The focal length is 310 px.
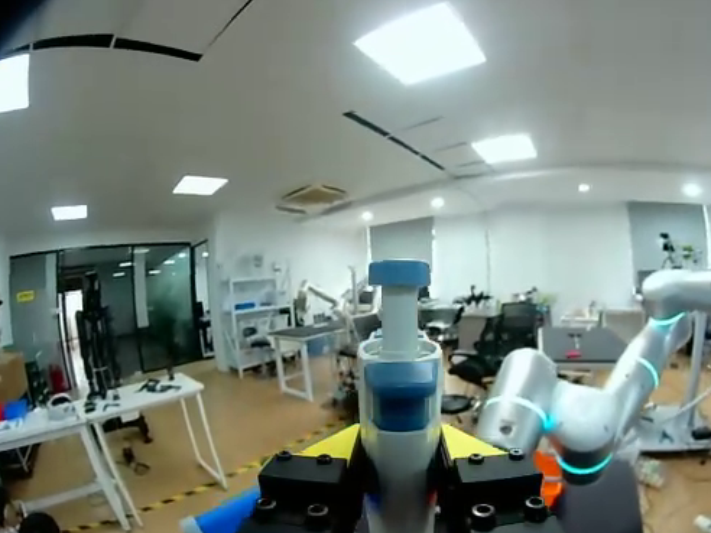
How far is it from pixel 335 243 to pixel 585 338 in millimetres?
5205

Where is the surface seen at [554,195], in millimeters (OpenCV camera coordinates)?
(3022, -1230, 3989)

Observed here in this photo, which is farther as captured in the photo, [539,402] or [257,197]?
[257,197]

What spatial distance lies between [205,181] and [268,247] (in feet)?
6.97

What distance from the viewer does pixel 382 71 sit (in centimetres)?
172.9

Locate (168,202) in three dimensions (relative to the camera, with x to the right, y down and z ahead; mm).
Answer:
(-2705, -1001, 3773)

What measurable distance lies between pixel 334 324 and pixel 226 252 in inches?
90.04

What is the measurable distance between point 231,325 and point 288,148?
2997 millimetres

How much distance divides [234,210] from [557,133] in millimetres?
4556

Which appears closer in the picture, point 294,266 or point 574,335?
point 574,335

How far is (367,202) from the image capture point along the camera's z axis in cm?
481.8

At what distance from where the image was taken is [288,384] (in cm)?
374.0

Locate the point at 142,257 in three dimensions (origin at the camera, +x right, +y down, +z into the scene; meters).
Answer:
(-3.947, -0.323, 4.674)

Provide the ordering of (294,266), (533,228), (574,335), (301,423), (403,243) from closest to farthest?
(574,335) < (301,423) < (533,228) < (294,266) < (403,243)

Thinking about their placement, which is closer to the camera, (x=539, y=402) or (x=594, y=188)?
(x=539, y=402)

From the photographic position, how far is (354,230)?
684.1 centimetres

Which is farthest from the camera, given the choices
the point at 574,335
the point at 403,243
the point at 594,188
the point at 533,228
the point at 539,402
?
the point at 403,243

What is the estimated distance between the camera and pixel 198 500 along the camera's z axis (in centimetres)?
135.5

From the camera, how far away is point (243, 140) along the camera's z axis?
8.362 feet

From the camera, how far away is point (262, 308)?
4.70m

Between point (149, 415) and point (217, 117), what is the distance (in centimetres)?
311.6

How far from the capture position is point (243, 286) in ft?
15.86

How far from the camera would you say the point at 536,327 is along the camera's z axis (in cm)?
284.9
